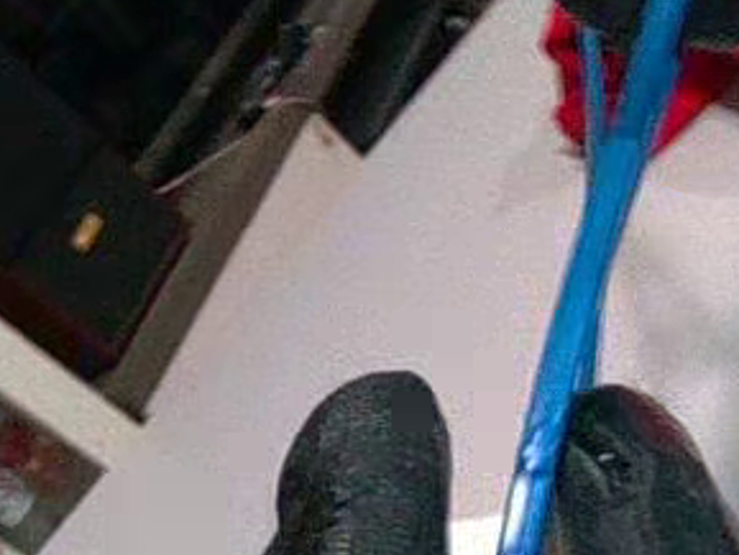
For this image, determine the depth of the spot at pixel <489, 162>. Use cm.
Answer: 60.1 cm
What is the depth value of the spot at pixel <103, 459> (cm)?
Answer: 108.8 cm
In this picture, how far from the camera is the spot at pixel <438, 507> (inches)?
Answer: 3.0 in
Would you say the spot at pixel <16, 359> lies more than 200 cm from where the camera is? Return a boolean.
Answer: false
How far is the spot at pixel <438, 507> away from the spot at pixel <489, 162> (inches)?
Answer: 21.0 in
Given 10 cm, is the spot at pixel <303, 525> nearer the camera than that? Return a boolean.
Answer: true
